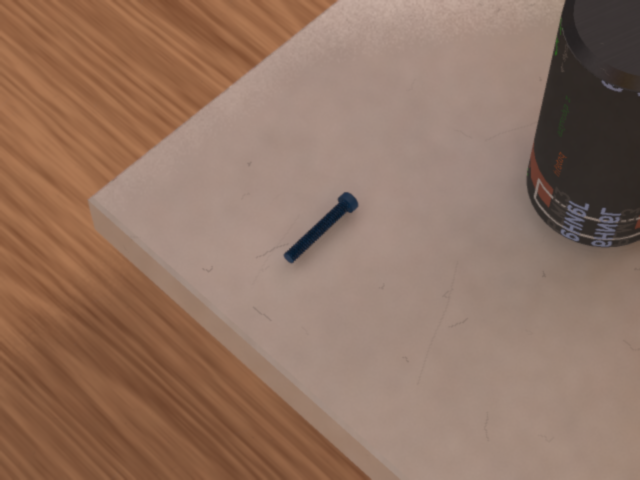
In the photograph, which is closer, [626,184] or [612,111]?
[612,111]

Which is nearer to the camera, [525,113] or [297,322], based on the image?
[297,322]

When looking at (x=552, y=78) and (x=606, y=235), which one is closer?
(x=552, y=78)

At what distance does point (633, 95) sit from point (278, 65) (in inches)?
8.19

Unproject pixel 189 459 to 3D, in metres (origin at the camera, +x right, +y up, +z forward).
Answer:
(-0.114, -0.192, 1.290)

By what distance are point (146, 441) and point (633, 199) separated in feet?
2.496

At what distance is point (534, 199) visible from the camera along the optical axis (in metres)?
0.660

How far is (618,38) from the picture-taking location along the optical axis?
565mm

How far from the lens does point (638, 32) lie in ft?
1.859

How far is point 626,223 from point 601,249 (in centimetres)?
2.5

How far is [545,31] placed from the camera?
0.723 meters

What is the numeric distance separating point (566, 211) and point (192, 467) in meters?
0.713

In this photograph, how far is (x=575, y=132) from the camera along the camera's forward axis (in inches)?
23.48

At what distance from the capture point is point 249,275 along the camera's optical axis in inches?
25.64

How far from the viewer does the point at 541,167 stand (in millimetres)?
639

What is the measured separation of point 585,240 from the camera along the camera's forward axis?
0.652 metres

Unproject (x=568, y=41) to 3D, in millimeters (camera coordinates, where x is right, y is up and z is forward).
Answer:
(96, 77, 569)
